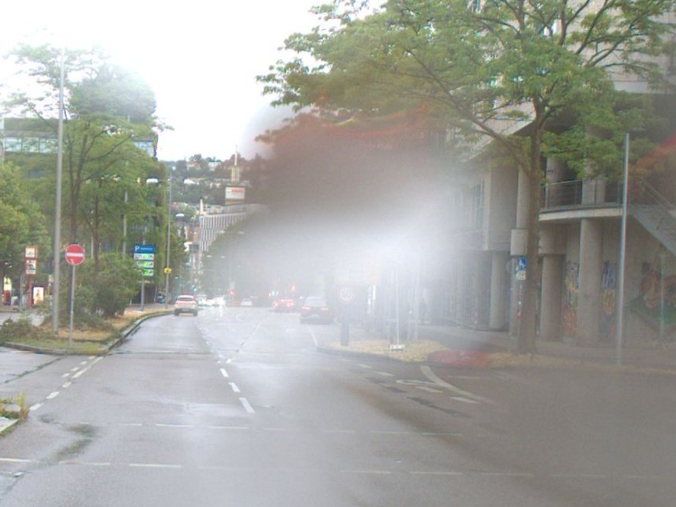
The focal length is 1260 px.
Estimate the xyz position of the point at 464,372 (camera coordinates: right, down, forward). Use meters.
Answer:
(3.12, 2.85, 31.96)

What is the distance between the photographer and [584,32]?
128 feet

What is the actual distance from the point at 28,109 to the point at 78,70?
9.12 feet

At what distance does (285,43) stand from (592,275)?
13786 millimetres

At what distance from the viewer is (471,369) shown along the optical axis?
33.7 m

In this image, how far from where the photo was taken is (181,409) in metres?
18.8

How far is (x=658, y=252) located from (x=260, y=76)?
15396 millimetres

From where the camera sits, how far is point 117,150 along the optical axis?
160 ft

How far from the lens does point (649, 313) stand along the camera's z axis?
46284 millimetres

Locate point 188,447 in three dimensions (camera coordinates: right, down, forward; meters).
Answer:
(-1.66, 2.06, 13.95)

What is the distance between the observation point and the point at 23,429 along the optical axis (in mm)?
15000

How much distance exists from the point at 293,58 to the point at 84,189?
15113mm

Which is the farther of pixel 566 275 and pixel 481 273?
pixel 481 273

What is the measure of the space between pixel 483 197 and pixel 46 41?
98.8ft

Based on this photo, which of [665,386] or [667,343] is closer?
[665,386]

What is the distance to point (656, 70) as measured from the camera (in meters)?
37.5

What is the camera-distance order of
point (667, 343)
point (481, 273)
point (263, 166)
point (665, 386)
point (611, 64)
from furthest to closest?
point (481, 273)
point (667, 343)
point (263, 166)
point (611, 64)
point (665, 386)

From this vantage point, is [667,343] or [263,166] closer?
[263,166]

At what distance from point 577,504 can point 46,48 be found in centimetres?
3892

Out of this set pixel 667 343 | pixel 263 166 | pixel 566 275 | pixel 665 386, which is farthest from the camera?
pixel 566 275

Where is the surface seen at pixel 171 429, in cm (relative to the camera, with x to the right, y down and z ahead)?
(-209, 211, 1571)

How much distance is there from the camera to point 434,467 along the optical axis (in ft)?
42.1

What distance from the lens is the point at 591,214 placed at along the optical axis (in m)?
47.0
